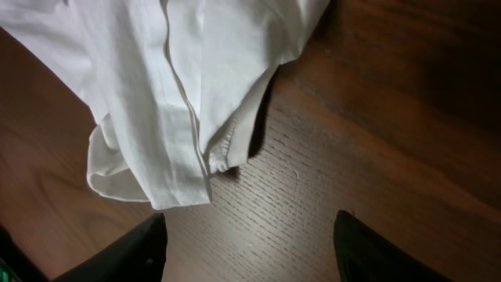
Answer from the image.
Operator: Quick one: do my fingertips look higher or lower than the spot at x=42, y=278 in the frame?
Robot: higher
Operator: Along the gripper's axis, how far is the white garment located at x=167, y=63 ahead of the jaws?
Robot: 9.2 centimetres
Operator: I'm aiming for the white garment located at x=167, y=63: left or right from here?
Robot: left
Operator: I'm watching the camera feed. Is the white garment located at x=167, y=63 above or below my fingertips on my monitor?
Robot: above
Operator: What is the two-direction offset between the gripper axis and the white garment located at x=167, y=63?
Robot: 5.1 centimetres to the left, 4.9 centimetres up
